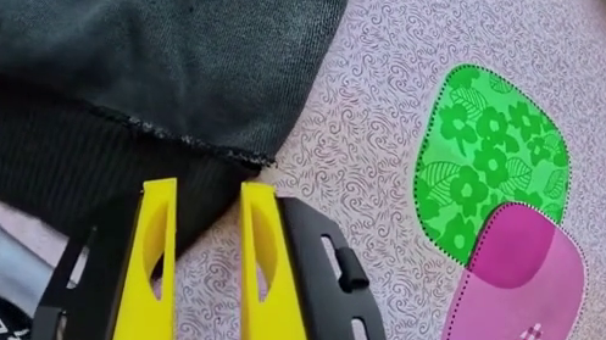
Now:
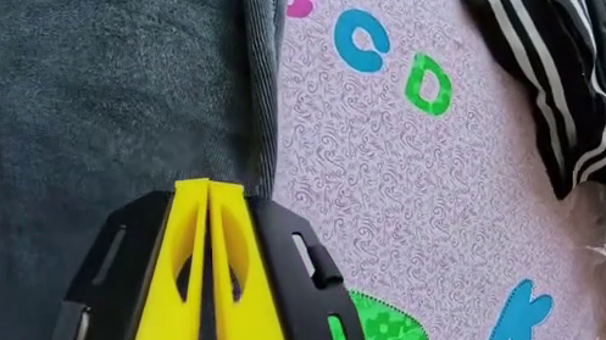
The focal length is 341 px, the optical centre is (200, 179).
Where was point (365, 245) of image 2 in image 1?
[490, 28]
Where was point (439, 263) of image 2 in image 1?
[556, 65]
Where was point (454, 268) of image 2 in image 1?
[570, 74]
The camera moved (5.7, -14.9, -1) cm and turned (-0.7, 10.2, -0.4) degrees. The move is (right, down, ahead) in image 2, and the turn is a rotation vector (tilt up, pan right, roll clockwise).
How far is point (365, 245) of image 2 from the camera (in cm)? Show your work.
In image 1: (490, 28)
Lens distortion: too large to triangulate
Depth: about 21.2 cm
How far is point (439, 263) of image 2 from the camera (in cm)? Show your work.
In image 1: (556, 65)
Lens distortion: too large to triangulate
Depth: about 21.4 cm
